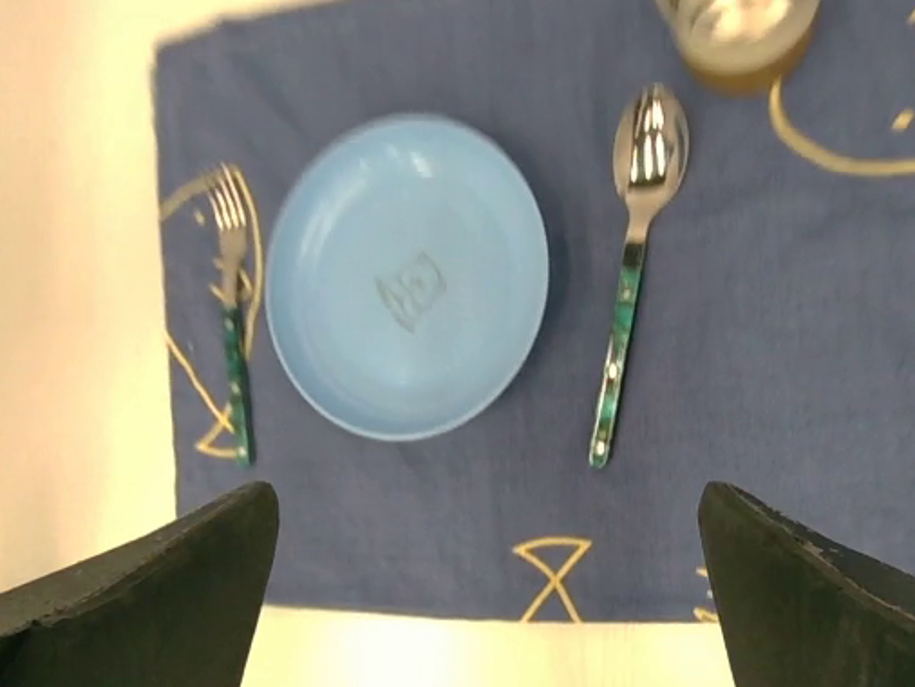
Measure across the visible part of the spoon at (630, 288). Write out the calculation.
True span ≈ 21.3 cm
Opposite edges: (606, 461), (660, 85)
Span in pixels = sqrt((660 - 606)^2 + (461 - 85)^2) = 380 px
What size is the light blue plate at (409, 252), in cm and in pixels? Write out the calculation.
True span ≈ 20.2 cm
Opposite edges: (406, 116), (406, 440)
Span in pixels = 440 - 116 = 324 px
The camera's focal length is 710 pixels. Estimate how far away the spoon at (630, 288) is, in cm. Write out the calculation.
Distance = focal length * true span / span in pixels = 710 * 21.3 / 380 = 39.8 cm
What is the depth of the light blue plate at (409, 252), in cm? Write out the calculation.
Distance = focal length * true span / span in pixels = 710 * 20.2 / 324 = 44.3 cm
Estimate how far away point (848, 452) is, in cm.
37.1
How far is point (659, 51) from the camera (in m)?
0.405
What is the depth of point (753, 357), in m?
0.388
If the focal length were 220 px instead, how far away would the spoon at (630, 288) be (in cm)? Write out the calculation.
Distance = focal length * true span / span in pixels = 220 * 21.3 / 380 = 12.3 cm
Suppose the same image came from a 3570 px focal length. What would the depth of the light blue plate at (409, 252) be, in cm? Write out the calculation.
Distance = focal length * true span / span in pixels = 3570 * 20.2 / 324 = 222.6 cm
